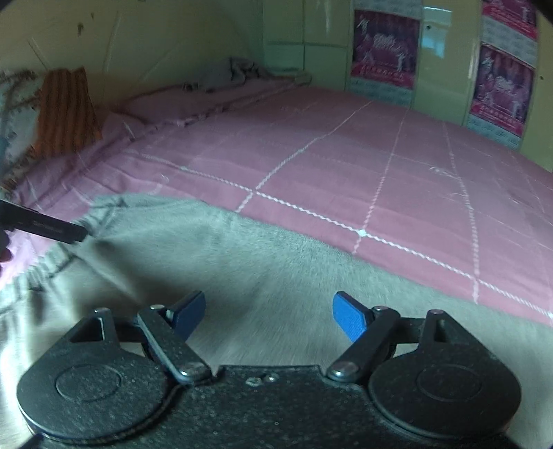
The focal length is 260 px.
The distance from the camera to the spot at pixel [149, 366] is 0.052 m.
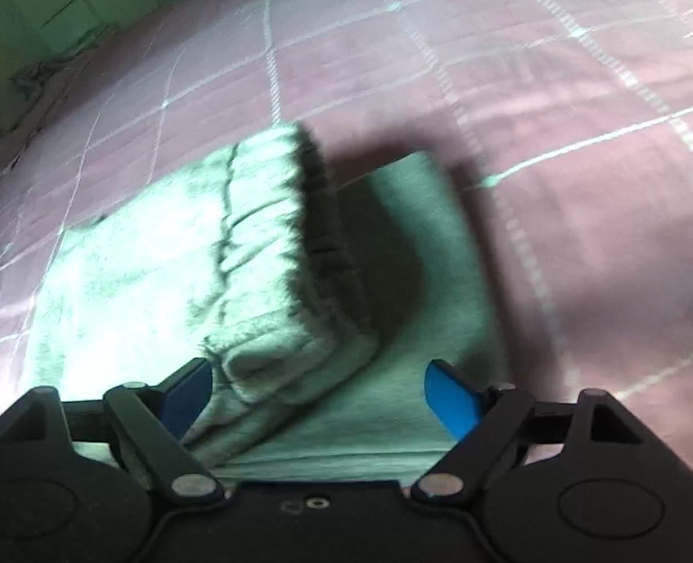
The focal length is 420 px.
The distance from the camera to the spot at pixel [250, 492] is 0.057 m.
